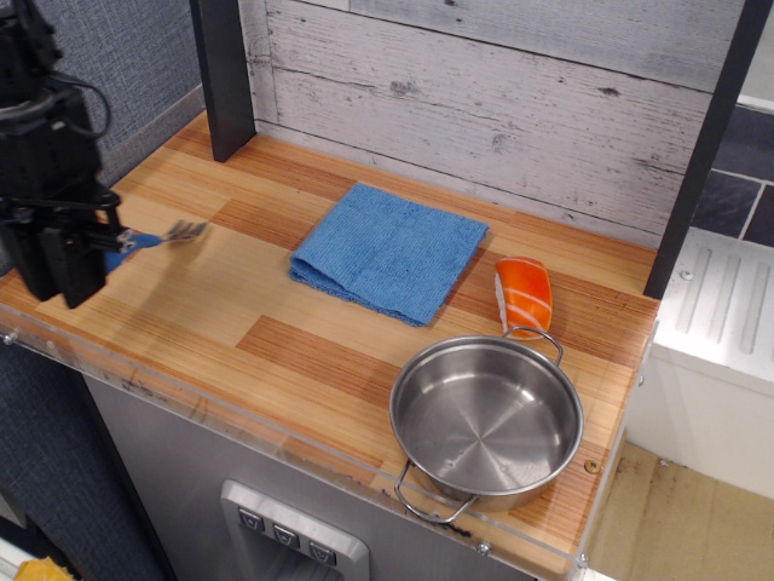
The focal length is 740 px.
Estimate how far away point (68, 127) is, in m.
0.370
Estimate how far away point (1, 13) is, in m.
0.353
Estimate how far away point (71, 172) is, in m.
0.377
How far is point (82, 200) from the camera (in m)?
0.358
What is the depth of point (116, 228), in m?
0.366
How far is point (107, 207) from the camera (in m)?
0.355
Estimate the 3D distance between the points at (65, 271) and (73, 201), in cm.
4.2
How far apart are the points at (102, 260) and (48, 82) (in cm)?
9.5
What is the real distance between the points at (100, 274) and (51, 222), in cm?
4.0
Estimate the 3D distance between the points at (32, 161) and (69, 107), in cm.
3.6
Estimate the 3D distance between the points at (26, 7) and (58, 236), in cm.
10.7
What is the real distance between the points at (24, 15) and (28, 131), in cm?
5.2
